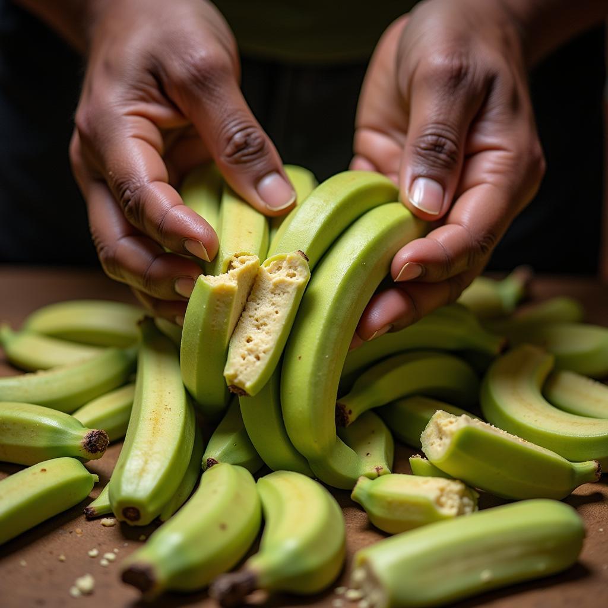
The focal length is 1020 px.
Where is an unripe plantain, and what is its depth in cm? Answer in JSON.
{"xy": [153, 434], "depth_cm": 42.3}
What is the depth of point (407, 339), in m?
0.50
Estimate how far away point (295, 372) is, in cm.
42.1
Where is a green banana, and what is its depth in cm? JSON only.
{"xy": [334, 337], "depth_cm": 42.5}
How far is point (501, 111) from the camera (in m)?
0.50
